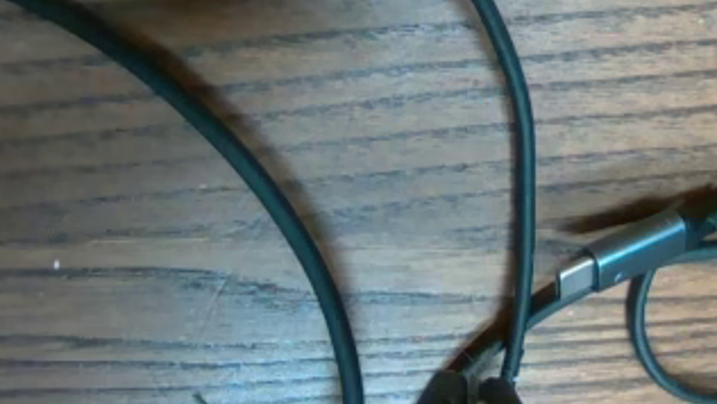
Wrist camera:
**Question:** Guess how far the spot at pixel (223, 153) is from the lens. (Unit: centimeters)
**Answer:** 13.2 cm

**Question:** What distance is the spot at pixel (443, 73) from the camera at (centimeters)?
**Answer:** 13.5 cm

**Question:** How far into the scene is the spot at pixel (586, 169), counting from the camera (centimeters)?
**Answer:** 14.4 cm

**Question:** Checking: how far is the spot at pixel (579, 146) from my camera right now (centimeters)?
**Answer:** 14.3 cm

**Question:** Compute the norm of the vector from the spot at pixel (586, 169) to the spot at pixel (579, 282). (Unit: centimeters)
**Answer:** 2.3 cm

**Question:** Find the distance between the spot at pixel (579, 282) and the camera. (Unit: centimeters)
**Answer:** 13.9 cm

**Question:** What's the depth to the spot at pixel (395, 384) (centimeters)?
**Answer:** 15.8 cm

